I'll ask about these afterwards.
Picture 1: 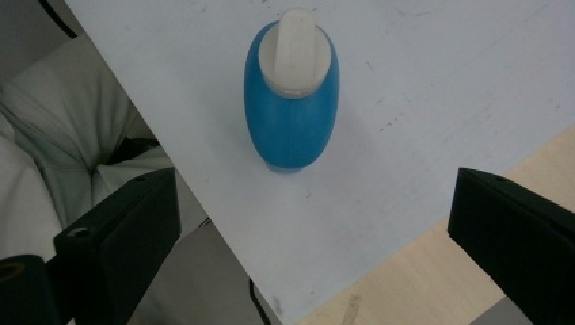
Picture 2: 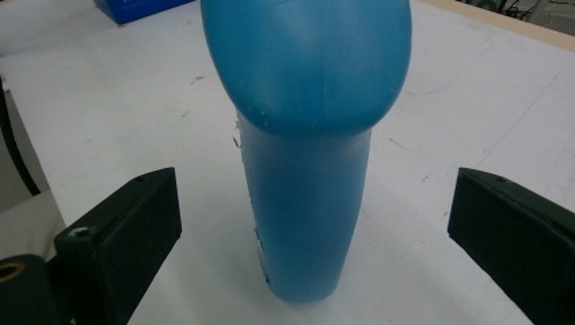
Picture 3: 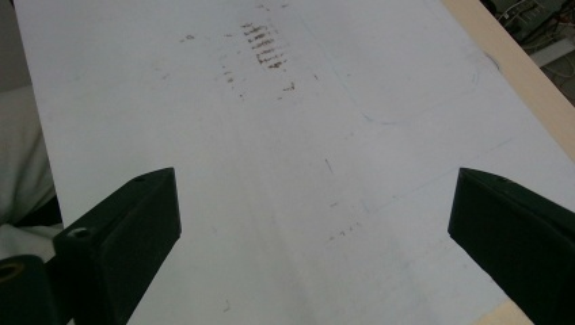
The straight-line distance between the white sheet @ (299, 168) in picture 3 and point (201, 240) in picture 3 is 11.2 cm.
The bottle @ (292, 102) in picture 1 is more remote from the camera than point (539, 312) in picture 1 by 7.8 cm.
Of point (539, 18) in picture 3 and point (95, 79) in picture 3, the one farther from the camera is point (539, 18) in picture 3.
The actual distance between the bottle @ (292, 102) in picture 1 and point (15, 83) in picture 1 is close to 50.4 cm.
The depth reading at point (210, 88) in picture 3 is 31.3 cm.
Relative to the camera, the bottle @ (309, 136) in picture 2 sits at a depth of 6.3 cm.
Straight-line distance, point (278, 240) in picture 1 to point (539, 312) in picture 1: 26.2 cm.
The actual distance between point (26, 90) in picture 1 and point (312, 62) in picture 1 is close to 50.1 cm.
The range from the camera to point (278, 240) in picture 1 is 31.5 cm.
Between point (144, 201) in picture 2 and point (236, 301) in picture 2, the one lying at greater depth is point (236, 301) in picture 2.
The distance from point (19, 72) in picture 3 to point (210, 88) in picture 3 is 44.5 cm.
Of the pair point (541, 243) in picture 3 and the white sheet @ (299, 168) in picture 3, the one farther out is the white sheet @ (299, 168) in picture 3.
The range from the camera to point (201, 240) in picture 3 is 25.7 cm.
